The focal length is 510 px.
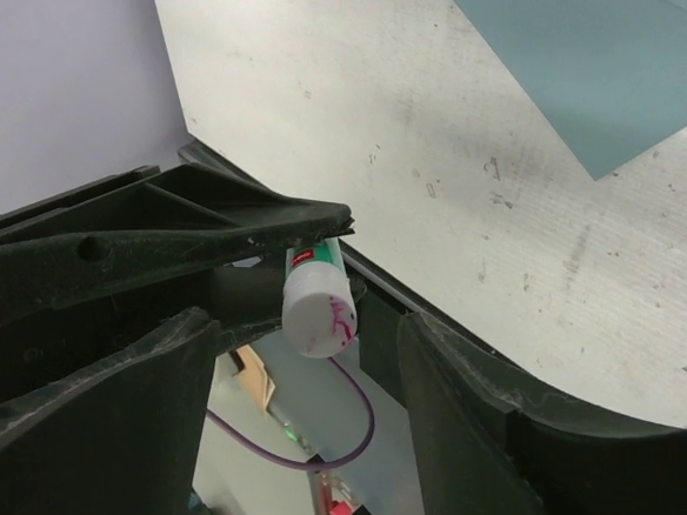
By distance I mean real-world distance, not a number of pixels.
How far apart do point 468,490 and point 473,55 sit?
26.1 centimetres

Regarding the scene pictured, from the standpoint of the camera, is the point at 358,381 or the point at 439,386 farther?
the point at 358,381

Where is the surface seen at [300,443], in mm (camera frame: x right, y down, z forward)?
(-86, 371, 1015)

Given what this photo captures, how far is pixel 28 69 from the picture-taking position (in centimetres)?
55.8

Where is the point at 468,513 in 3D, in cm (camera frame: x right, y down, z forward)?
(2.1, 4.2, 8.5)

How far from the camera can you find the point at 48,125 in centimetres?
60.0

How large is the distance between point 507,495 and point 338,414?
71.6 cm

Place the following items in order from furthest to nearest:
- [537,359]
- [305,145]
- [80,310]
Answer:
[305,145]
[537,359]
[80,310]

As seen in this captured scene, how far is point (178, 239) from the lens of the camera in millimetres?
157

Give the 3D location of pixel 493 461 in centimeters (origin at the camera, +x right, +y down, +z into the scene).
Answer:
(2.1, 2.9, 7.2)

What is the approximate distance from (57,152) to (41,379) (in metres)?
0.55

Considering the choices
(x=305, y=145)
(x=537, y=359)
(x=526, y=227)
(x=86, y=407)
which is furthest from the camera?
(x=305, y=145)

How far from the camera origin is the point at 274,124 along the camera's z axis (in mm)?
498

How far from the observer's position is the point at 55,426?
0.199 ft

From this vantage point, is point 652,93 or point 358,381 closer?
point 652,93

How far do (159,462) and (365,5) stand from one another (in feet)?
1.04

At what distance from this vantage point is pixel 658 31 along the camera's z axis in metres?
0.21

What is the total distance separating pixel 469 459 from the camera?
83 mm

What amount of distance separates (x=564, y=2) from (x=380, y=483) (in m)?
0.67

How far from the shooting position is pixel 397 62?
0.34m

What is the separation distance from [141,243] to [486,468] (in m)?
0.12

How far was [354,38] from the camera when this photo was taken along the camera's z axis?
0.36 m

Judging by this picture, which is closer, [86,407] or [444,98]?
[86,407]
